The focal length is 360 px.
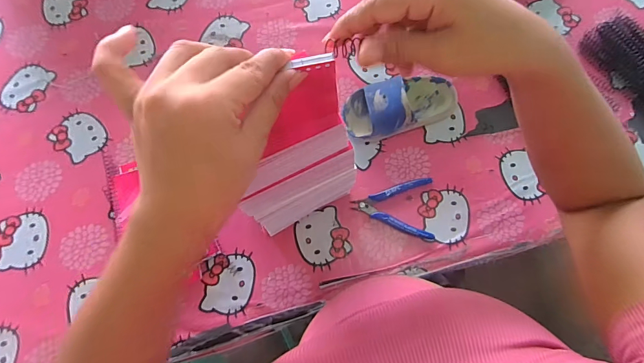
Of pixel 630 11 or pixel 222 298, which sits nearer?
pixel 222 298

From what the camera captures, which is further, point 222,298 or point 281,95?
point 222,298

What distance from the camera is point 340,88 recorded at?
0.584 m

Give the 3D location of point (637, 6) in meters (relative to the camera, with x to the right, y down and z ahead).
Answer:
(0.552, -0.306, 0.578)

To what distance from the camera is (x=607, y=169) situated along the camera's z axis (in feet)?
0.897

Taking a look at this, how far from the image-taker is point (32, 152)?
1.961 ft

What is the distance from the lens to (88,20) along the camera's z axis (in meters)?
0.652

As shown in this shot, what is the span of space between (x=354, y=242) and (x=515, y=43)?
0.357 meters

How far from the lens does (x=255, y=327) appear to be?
1.640 ft

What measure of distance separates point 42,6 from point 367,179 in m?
0.639

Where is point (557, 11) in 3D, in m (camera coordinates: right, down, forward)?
(0.409, -0.295, 0.586)

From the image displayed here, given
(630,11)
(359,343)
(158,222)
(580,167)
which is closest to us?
(158,222)

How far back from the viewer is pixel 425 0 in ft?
0.661

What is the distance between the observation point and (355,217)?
1.713 ft

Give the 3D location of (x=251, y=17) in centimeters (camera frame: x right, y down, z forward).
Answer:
(-11.9, -28.4, 63.0)

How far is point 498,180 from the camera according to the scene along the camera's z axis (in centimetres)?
52.0

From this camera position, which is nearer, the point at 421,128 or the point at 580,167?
the point at 580,167

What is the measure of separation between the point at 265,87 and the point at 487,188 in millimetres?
416

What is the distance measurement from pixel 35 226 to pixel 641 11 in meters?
1.040

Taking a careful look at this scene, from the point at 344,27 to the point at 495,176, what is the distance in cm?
39.3

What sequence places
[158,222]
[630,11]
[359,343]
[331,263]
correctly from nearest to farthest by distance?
1. [158,222]
2. [359,343]
3. [331,263]
4. [630,11]

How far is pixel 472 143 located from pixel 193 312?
1.534ft

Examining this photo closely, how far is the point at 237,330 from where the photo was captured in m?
0.499
